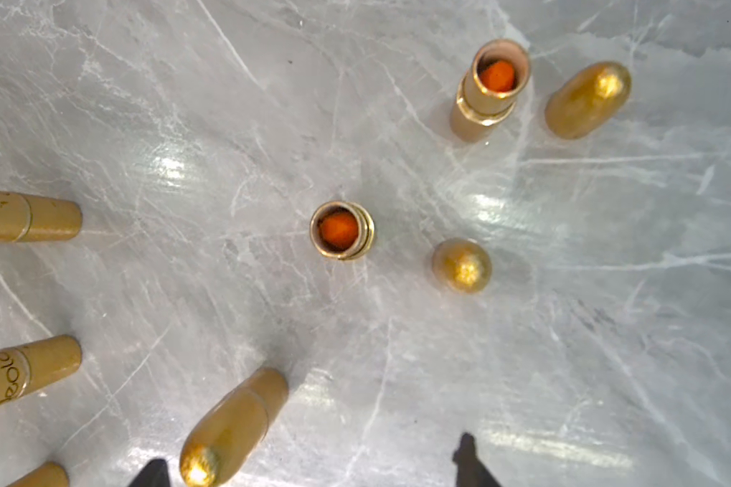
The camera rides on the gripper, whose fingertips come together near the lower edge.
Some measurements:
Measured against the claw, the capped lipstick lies left.
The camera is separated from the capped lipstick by 151 mm.
